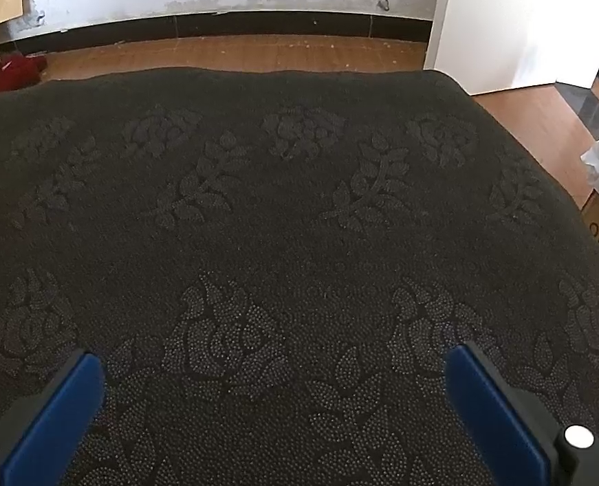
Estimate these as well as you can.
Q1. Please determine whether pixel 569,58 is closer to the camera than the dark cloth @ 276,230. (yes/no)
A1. no

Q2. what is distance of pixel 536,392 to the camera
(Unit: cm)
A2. 27.5 cm

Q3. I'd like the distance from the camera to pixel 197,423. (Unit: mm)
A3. 260 mm

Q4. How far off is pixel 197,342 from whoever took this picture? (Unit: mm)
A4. 296 mm

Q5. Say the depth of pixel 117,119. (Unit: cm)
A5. 46.2 cm

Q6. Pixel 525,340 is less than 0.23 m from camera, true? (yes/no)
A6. no

